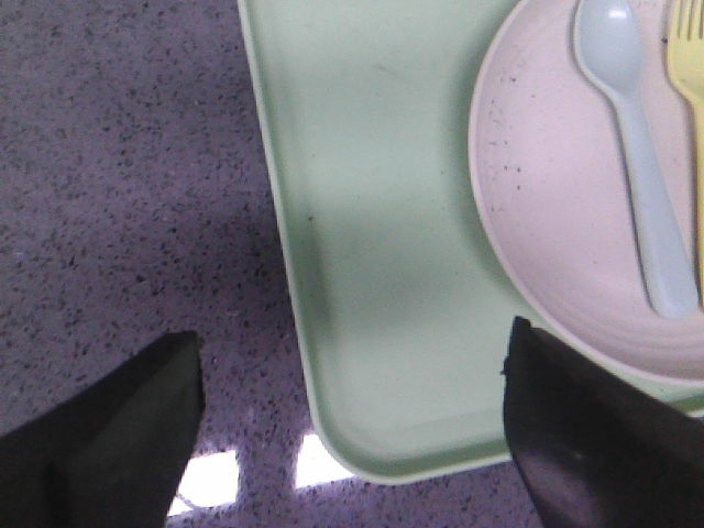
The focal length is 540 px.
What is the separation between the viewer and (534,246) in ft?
0.80

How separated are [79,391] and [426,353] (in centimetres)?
14.4

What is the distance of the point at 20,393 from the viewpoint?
8.51 inches

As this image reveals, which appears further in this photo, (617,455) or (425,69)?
(425,69)

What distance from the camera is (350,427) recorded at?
0.22 meters

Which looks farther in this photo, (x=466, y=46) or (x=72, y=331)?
(x=466, y=46)

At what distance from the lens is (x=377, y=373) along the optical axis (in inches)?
9.20

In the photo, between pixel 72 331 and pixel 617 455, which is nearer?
pixel 617 455

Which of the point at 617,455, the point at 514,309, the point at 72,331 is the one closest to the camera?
the point at 617,455

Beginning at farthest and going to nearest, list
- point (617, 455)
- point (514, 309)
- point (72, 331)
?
point (514, 309)
point (72, 331)
point (617, 455)

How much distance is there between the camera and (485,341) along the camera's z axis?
9.49 inches

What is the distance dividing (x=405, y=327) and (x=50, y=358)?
147mm

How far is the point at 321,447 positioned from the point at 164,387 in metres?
0.15

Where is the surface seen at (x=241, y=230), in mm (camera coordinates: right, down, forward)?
(-49, -4, 235)

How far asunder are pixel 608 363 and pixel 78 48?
0.26 metres

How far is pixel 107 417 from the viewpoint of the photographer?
76mm

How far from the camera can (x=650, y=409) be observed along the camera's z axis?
78 mm

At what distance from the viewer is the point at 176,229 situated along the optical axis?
232 mm

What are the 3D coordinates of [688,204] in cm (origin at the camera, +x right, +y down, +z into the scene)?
(15.6, -1.7, 25.4)

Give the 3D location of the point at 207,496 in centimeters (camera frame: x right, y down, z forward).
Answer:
(-5.9, 10.4, 22.1)

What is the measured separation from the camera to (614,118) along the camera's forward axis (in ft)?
0.85

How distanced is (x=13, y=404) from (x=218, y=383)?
7.9cm

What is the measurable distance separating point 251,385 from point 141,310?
56 millimetres
